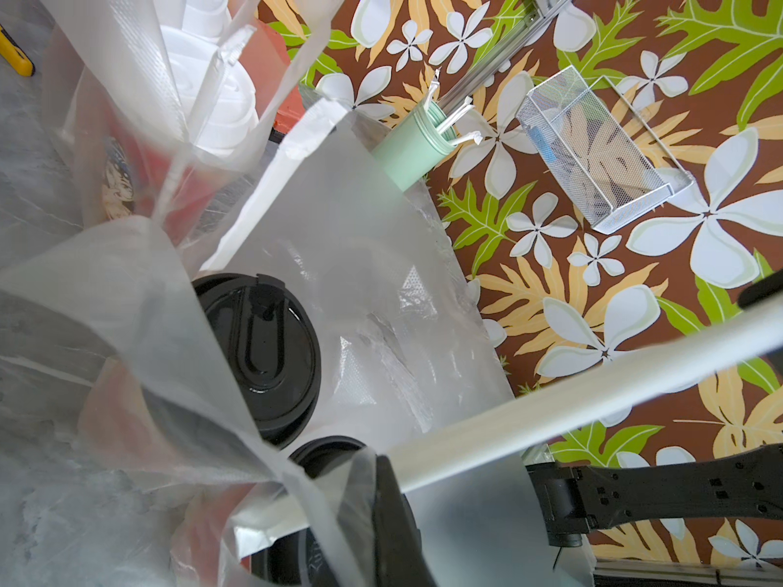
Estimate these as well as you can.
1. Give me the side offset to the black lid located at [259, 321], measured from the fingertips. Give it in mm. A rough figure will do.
51 to the left
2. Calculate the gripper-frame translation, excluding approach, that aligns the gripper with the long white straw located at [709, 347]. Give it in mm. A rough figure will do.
83 to the right, then 40 up
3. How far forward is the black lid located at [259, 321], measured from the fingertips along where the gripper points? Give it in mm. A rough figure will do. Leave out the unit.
67
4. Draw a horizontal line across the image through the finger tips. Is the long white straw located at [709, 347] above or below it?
above
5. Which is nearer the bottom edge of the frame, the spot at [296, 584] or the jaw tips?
the spot at [296, 584]
